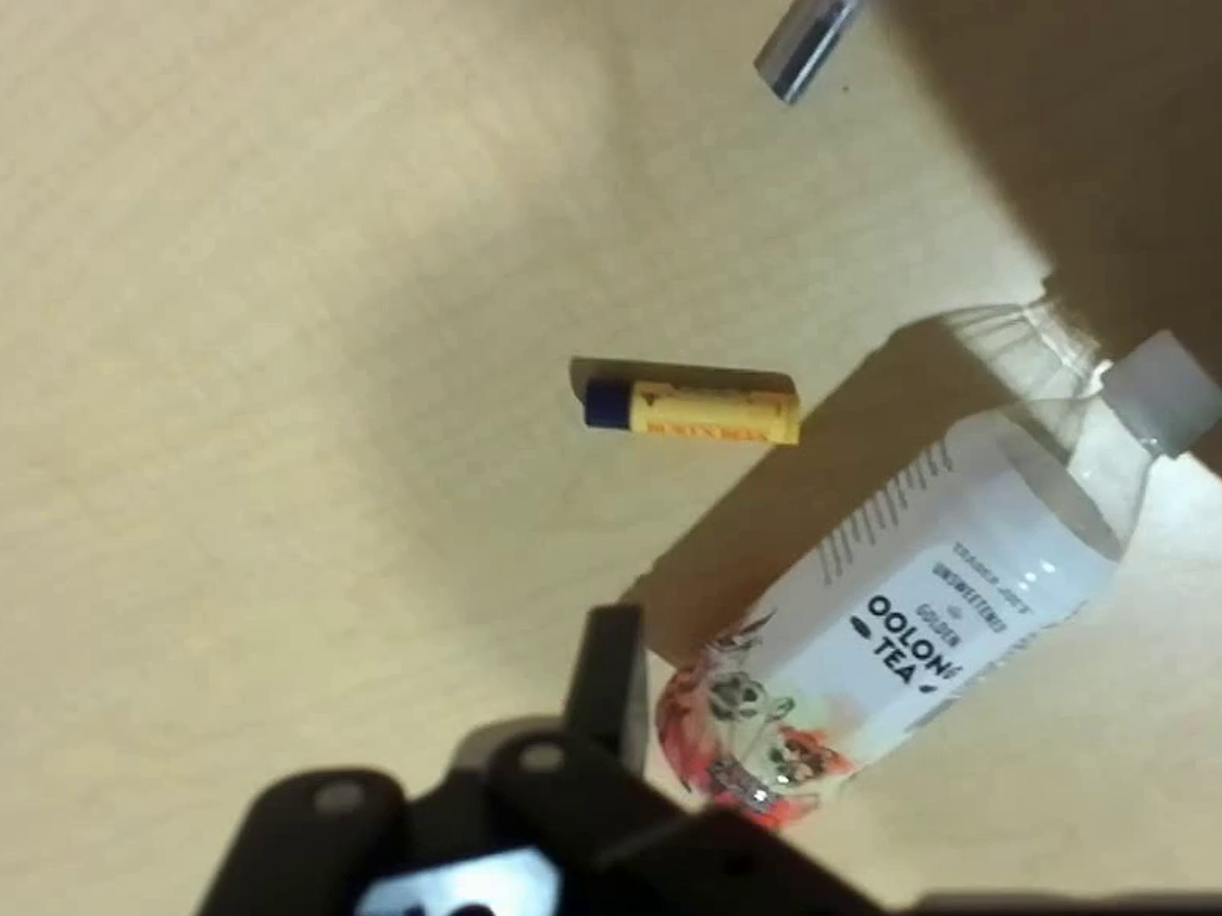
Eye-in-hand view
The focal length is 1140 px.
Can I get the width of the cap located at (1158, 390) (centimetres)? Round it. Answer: 3cm
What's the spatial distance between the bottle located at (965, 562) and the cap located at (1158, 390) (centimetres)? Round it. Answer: 8cm
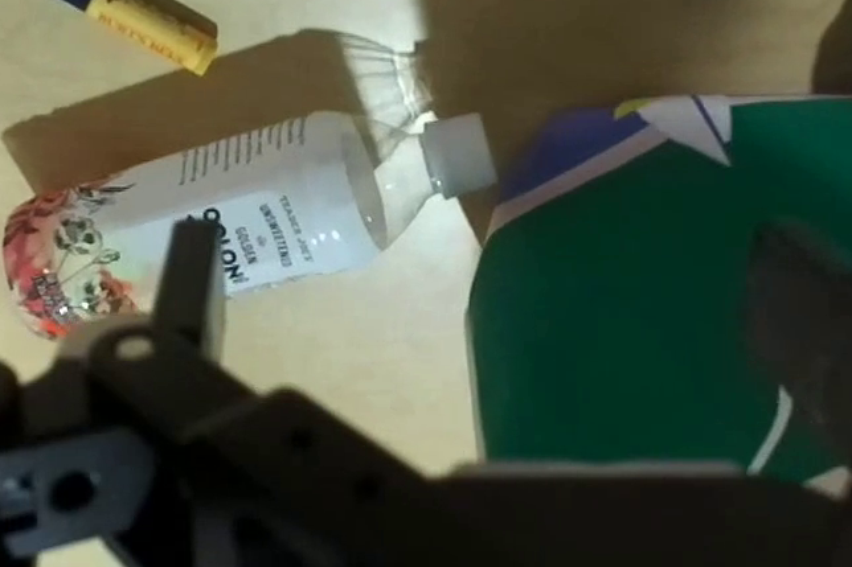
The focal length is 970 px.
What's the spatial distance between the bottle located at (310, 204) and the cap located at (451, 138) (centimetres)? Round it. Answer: 7cm
